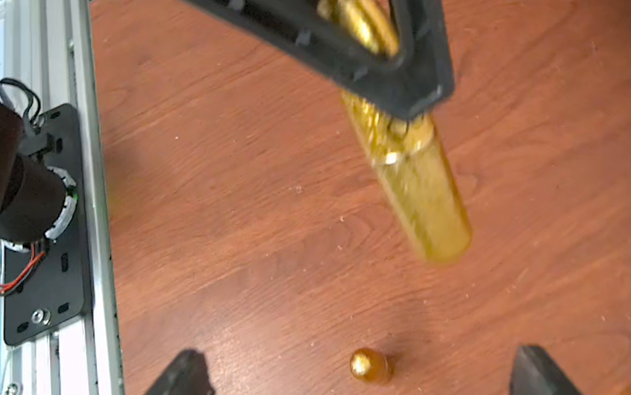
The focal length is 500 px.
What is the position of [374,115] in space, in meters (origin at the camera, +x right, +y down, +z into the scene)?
(0.015, -0.019, 0.119)

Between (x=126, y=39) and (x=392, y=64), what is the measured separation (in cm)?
49.3

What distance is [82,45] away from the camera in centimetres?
54.4

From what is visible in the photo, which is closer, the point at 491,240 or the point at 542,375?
the point at 542,375

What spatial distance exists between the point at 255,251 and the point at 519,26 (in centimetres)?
28.8

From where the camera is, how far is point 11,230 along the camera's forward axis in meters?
0.439

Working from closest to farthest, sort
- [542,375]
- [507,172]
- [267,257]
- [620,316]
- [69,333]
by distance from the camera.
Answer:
[542,375] → [620,316] → [507,172] → [267,257] → [69,333]

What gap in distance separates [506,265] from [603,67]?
17.4 centimetres

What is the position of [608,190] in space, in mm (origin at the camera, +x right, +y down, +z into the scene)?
(217, -5, 356)

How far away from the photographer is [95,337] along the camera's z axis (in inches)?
17.42

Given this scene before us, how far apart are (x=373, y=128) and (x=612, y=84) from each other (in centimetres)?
34.7

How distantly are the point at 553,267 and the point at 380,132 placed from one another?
11.23 inches

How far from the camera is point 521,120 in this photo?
39.0 centimetres

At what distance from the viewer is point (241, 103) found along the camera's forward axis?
18.52 inches

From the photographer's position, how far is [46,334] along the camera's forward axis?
1.485 ft

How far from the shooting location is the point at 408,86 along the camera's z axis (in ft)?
0.361

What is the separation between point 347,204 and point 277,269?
0.233 feet

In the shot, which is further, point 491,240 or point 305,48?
point 491,240

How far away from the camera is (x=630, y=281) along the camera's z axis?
338 mm

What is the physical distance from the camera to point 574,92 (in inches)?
15.07

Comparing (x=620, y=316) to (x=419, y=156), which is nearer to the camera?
(x=419, y=156)

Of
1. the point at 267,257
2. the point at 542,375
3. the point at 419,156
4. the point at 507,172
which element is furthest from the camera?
the point at 267,257

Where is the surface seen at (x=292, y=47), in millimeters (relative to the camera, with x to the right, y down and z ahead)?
(-5, -30, 104)
